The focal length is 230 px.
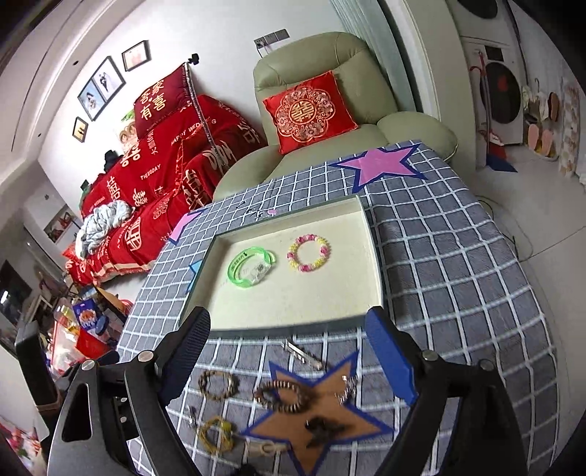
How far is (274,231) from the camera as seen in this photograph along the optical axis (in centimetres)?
41.9

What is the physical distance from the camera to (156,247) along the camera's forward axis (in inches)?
54.02

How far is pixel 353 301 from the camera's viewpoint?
0.855ft

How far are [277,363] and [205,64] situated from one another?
2015mm

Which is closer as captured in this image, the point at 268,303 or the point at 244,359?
the point at 244,359

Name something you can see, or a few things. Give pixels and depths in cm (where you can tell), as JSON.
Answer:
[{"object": "slim silver clip", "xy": [302, 353], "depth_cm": 23.7}, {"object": "dark wooden bead bracelet", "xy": [284, 397]}, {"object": "orange star", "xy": [330, 410], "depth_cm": 18.3}]

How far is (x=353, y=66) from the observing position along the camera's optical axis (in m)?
0.875

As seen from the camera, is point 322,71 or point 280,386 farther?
point 322,71

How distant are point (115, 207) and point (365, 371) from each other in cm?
244.0

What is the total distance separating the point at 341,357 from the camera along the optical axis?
22.0 centimetres

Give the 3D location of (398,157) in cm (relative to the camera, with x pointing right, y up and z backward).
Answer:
(25.6, 21.3, -44.0)

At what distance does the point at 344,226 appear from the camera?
0.355 metres

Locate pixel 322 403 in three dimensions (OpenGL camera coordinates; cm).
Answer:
(3.7, -15.8, -19.2)

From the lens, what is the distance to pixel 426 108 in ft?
2.925

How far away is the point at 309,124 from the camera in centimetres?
95.1

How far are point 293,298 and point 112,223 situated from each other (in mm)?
2201

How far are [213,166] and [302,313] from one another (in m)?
1.007

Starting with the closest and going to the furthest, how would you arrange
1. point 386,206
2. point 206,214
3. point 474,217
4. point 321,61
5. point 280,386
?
point 280,386
point 474,217
point 386,206
point 206,214
point 321,61
